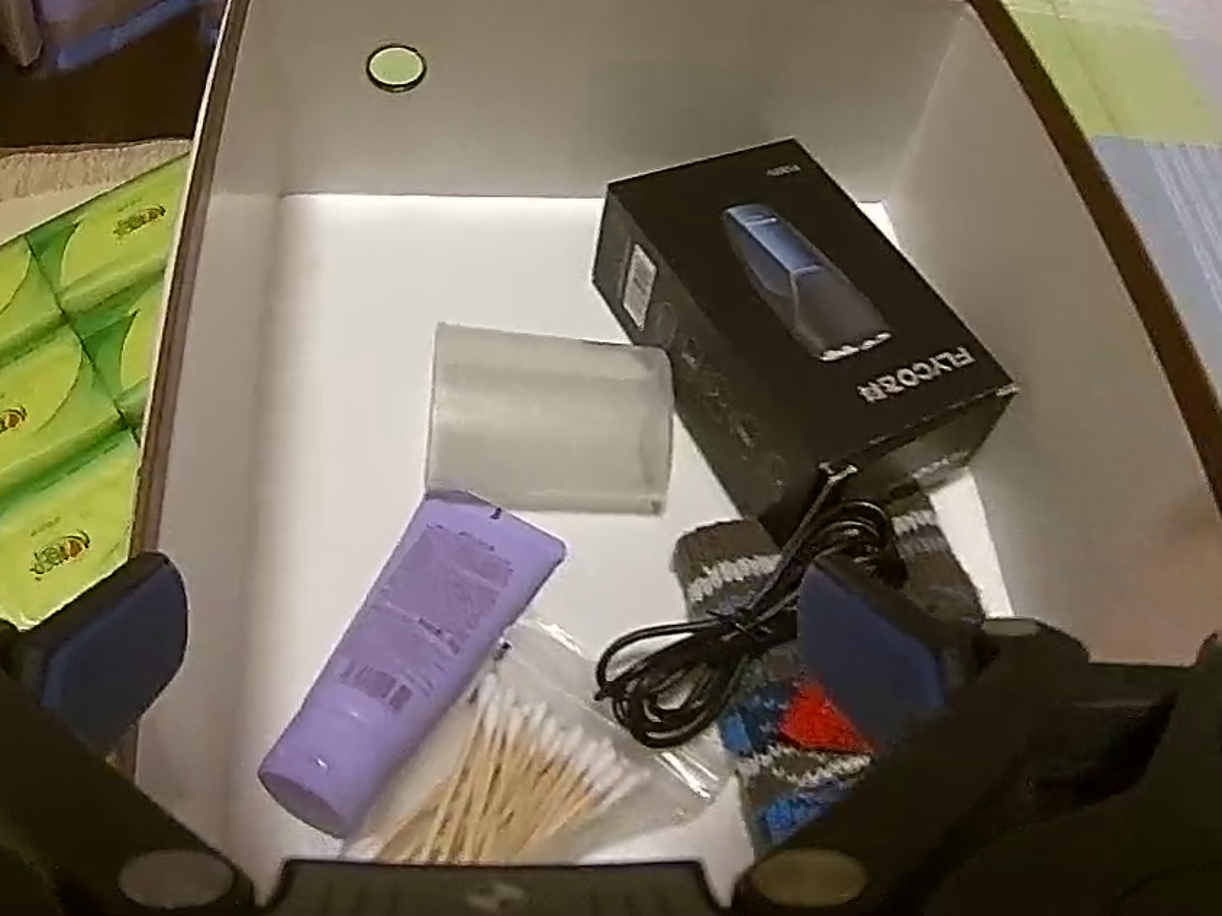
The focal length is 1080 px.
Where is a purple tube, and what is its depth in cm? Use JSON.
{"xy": [461, 574], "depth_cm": 29.0}
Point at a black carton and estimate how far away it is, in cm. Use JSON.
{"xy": [808, 345], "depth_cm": 29.9}
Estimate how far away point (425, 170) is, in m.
0.38
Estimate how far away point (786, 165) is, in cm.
35.7
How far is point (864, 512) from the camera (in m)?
0.29
